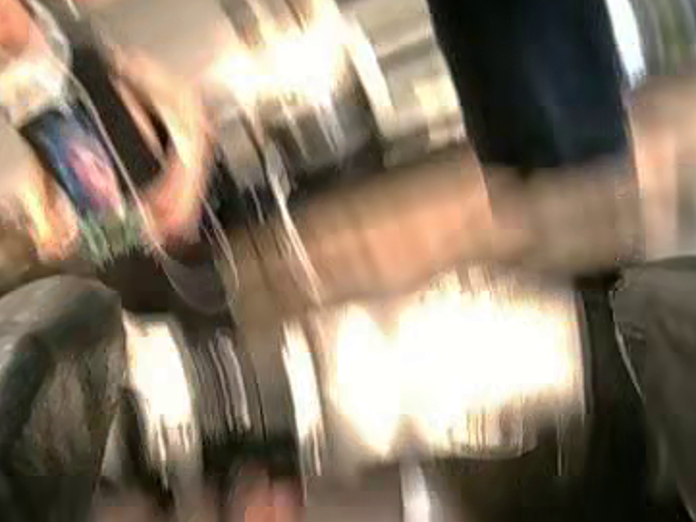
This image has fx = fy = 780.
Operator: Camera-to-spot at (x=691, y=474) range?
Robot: 8.5 cm
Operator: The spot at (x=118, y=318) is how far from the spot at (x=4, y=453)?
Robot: 3.6 cm
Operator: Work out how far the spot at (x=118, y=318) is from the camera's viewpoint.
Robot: 9.7 cm
